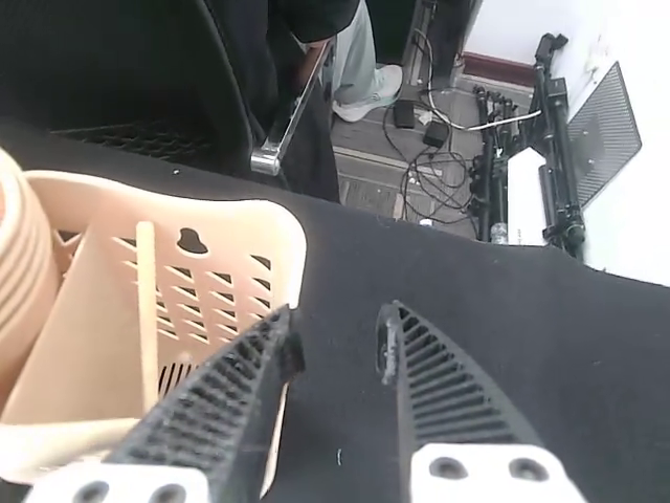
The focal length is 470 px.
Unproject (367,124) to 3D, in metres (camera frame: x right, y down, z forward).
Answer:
(0.089, -0.278, 1.089)

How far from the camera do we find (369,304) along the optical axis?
300 mm

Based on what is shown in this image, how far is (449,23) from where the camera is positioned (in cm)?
99.1

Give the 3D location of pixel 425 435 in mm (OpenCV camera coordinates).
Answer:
(17, 34, 84)

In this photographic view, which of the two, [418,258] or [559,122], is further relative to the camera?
[559,122]

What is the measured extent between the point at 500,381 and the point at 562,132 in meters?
0.656

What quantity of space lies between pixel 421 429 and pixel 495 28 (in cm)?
114.4

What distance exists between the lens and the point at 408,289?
0.309 meters

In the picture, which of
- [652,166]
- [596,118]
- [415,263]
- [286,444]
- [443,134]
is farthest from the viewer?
[443,134]

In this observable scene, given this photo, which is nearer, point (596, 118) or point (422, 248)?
point (422, 248)

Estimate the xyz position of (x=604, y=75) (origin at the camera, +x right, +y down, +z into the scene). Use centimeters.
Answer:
(44.6, -27.4, 77.1)

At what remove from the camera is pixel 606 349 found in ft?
1.005

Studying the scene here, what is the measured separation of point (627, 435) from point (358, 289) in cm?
18.1

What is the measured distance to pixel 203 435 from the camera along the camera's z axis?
0.281 feet

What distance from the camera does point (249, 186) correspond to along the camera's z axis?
33.3 centimetres

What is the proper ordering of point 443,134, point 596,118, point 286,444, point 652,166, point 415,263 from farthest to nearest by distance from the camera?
1. point 443,134
2. point 596,118
3. point 652,166
4. point 415,263
5. point 286,444

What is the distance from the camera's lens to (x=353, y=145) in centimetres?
105.6

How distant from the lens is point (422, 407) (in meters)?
0.090

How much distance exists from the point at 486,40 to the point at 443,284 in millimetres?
950

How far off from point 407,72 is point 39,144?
3.102ft

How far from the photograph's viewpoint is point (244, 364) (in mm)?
103

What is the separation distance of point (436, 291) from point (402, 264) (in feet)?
0.092

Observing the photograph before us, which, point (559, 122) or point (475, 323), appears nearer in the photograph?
point (475, 323)
